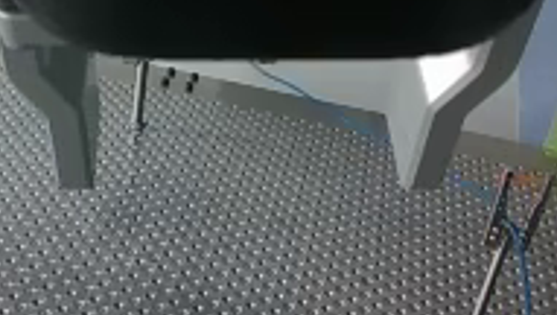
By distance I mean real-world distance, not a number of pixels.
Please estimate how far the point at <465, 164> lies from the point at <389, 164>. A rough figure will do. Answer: It's about 9 cm.
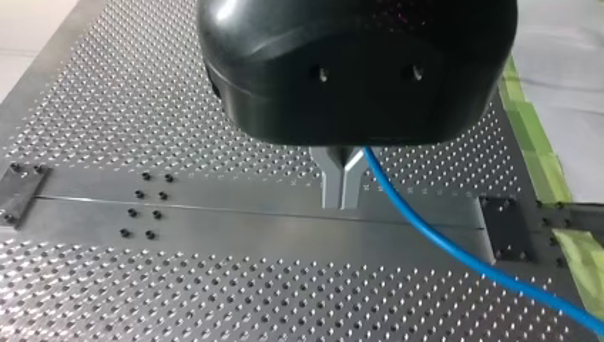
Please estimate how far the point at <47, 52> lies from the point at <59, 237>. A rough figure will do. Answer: It's about 40 cm.
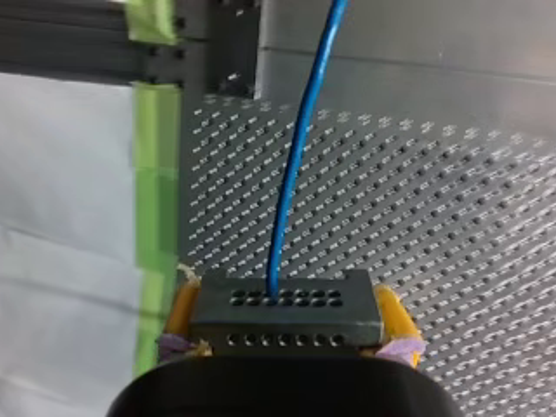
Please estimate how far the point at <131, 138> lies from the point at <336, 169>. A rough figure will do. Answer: It's about 23 cm.
